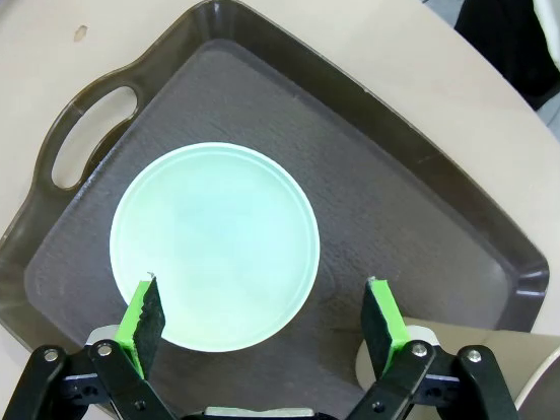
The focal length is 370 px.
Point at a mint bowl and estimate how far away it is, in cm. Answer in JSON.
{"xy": [216, 238], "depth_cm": 21.3}
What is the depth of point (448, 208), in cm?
27.5
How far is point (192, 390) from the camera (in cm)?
22.6
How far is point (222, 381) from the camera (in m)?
0.23
